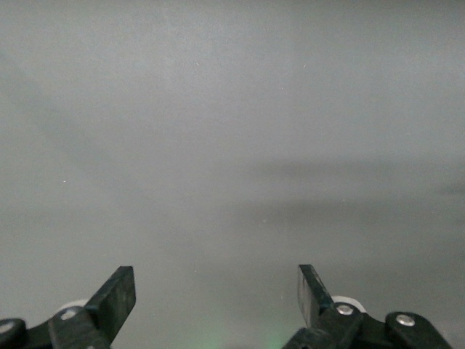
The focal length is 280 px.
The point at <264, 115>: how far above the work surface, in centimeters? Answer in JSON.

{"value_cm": 0.0}

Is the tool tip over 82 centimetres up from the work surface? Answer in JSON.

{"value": false}

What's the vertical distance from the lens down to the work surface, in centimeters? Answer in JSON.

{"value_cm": 50.7}

